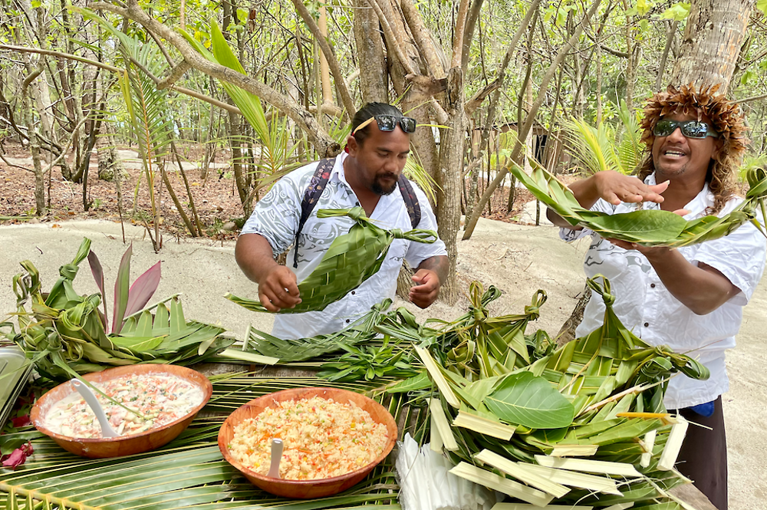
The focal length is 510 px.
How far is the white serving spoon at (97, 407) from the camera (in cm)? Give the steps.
Edge pixels: (76, 378), (111, 437)
Real size parallel to the image plane ≈ 14.6 cm
Size in the image = √((111 − 76)² + (437 − 378)²) = 69 px
Distance = focal length × real size ÷ size in the image = 510 × 14.6 ÷ 69 = 107.9 cm
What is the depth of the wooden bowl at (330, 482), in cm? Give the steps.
Edge pixels: (218, 441), (396, 441)
Real size parallel to the image plane ≈ 37.6 cm
Size in the image = 396 − 218 = 178 px
Distance = focal length × real size ÷ size in the image = 510 × 37.6 ÷ 178 = 107.7 cm
